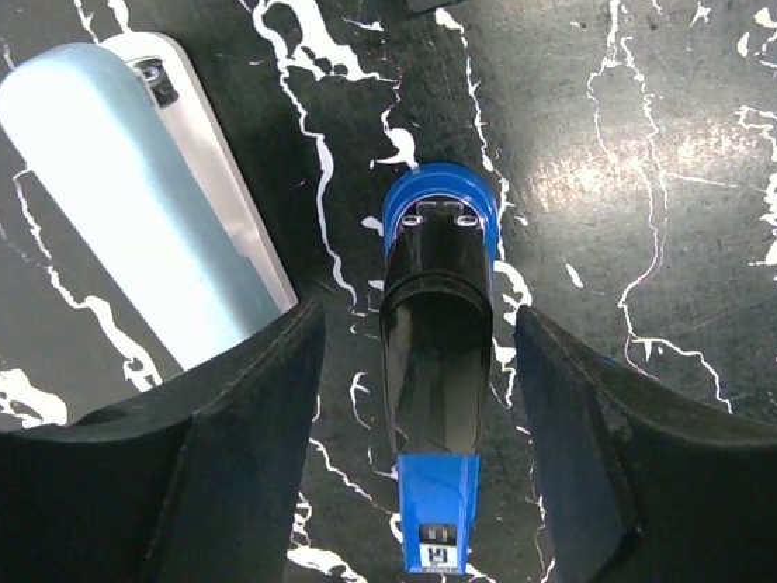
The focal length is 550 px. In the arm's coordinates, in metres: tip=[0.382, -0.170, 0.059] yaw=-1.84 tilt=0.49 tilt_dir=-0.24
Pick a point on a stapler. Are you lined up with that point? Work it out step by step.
Stapler: pixel (436, 260)
Where the gripper would land: (418, 317)
Error right in the image ≈ 0.004 m
Error up in the image ≈ 0.019 m
Image right, in the arm's axes = (cos(yaw), sin(yaw)) = (cos(-1.84), sin(-1.84)) = (-0.266, -0.964)
Image up, in the arm's axes = (-sin(yaw), cos(yaw)) = (0.964, -0.266)
Move = error right · image right + error up · image up = 0.004 · (-0.266, -0.964) + 0.019 · (0.964, -0.266) = (0.017, -0.009) m
Target = tip + move = (0.382, -0.170) + (0.017, -0.009) = (0.399, -0.179) m
Length of the move = √(0.017² + (-0.009)²) = 0.019 m
Lined up (within 0.02 m)? 0.019 < 0.02, so yes
